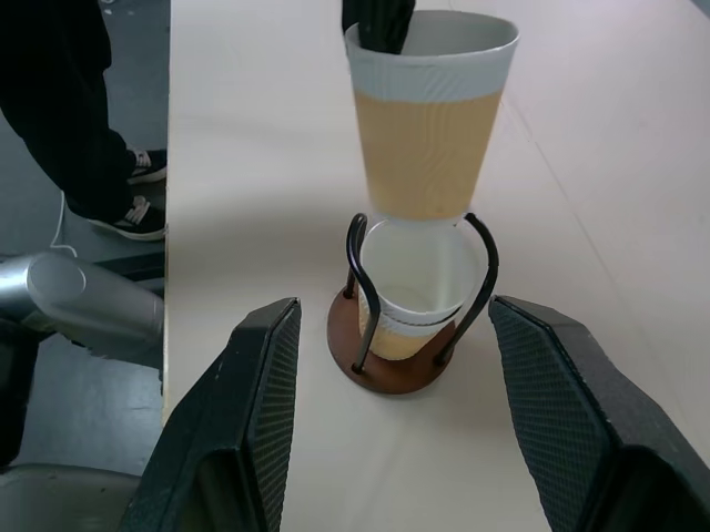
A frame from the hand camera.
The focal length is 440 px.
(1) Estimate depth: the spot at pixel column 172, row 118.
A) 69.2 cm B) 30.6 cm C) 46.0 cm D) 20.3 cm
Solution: C
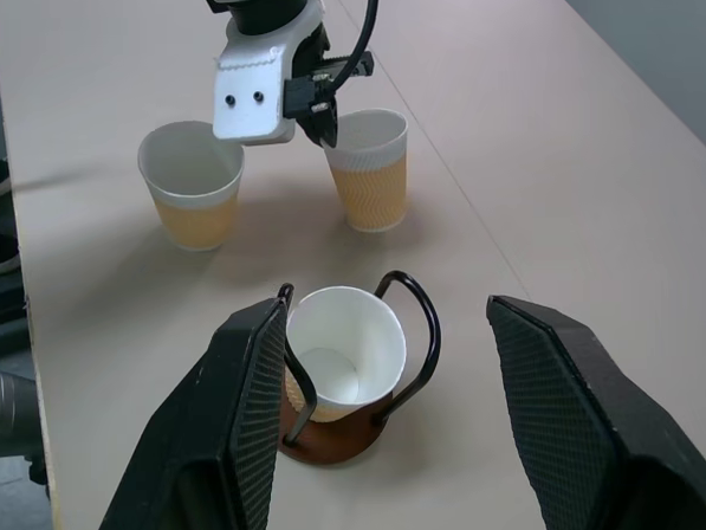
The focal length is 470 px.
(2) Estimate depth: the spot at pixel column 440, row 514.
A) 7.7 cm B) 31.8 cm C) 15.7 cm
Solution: B
